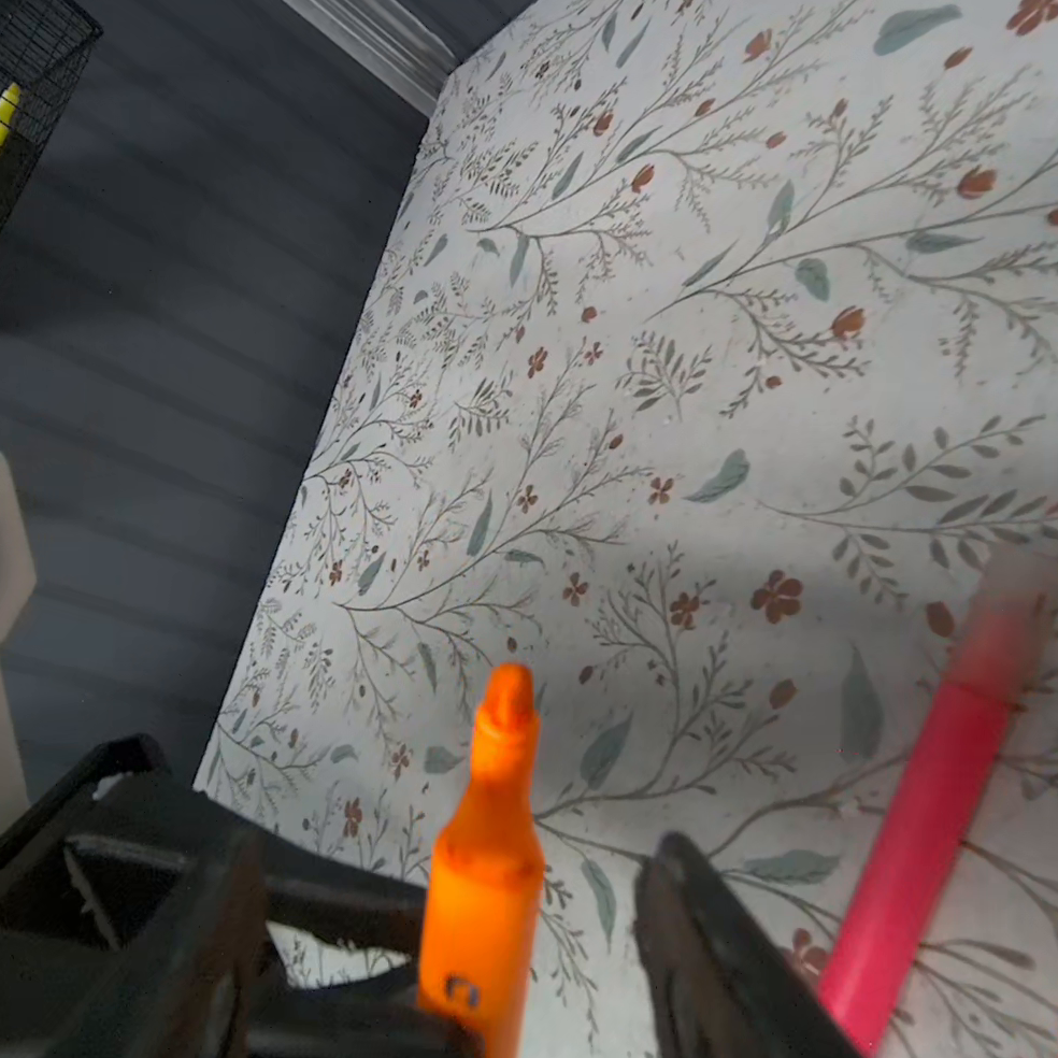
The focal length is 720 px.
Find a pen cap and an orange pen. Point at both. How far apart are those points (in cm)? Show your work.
Pen cap: pixel (1025, 582), depth ≈ 17.6 cm
Orange pen: pixel (473, 937), depth ≈ 9.2 cm
Difference in the image plane ≈ 14.0 cm
Depth difference = 17.6 - 9.2 = 8.4 cm
Straight-line distance = √(difference in the image plane² + depth difference²) = √(14.0² + 8.4²) = 16.3 cm
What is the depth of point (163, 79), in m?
0.620
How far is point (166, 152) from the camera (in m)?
0.619
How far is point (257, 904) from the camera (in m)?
0.093
